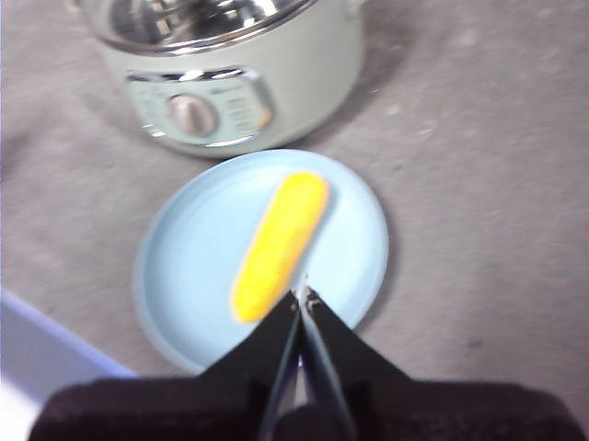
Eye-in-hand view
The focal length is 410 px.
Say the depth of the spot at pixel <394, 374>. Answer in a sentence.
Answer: The distance between the camera and the spot at pixel <394, 374> comes out to 8.2 centimetres.
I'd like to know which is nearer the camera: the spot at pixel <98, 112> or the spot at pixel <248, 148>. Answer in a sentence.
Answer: Measured from the camera, the closer of the spot at pixel <98, 112> and the spot at pixel <248, 148> is the spot at pixel <248, 148>.
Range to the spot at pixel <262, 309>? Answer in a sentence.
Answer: The camera sees the spot at pixel <262, 309> at a depth of 30.0 centimetres.
